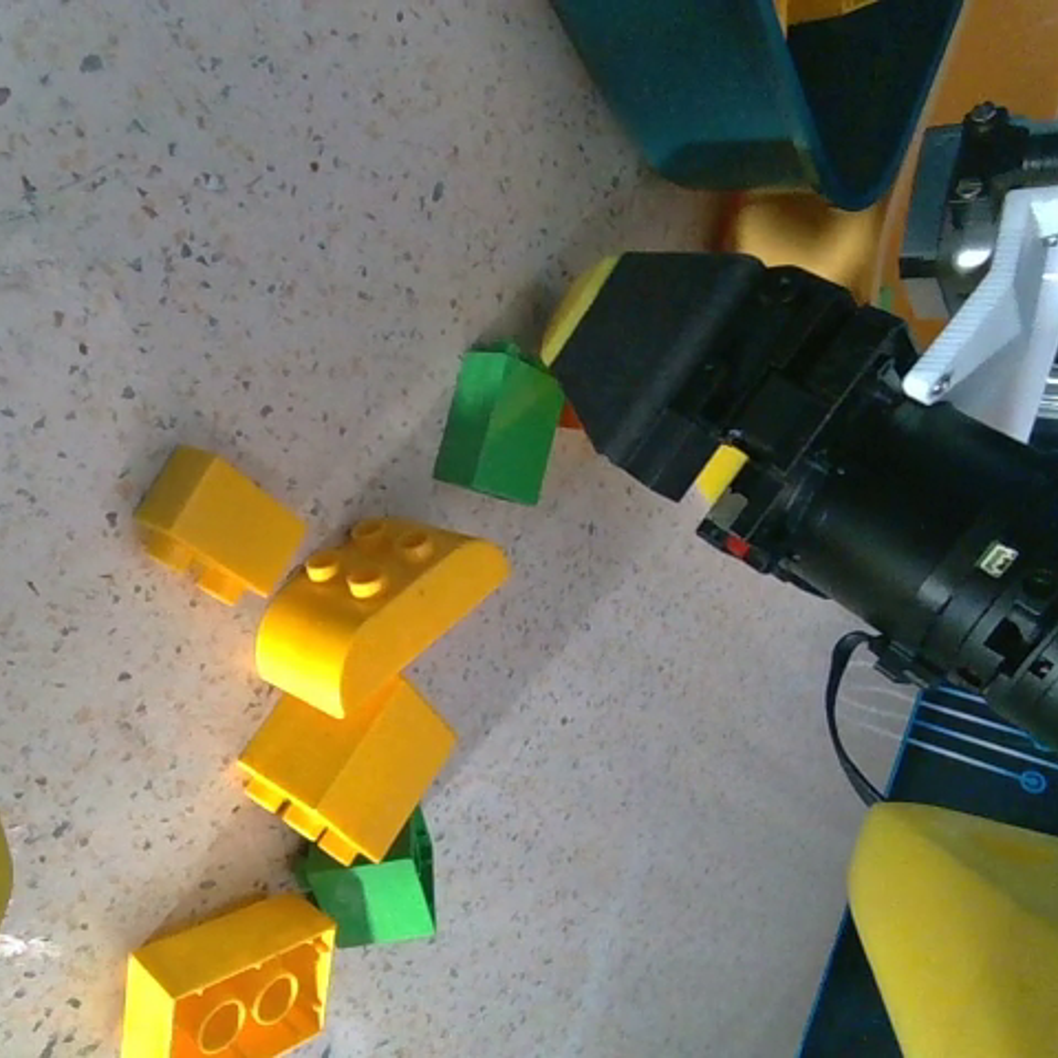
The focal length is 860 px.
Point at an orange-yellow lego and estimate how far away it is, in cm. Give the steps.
Location: (366, 605)
Endpoints: (279, 685), (448, 531)
Span in the image = sqrt((448 - 279)^2 + (685 - 531)^2) = 229 px
Physical span: about 5.7 cm
Distance from the camera = focal length * physical span / span in the image = 860 * 5.7 / 229 = 21.4 cm
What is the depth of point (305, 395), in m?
0.209
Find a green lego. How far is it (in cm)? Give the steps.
Location: (505, 408)
Endpoints: (484, 492), (520, 353)
Span in the image = sqrt((520 - 484)^2 + (492 - 353)^2) = 144 px
Physical span: about 4.0 cm
Distance from the camera = focal length * physical span / span in the image = 860 * 4.0 / 144 = 23.9 cm
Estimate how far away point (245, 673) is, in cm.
21.2
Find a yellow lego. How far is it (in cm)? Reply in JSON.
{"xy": [230, 986], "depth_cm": 20.0}
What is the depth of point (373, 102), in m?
0.205
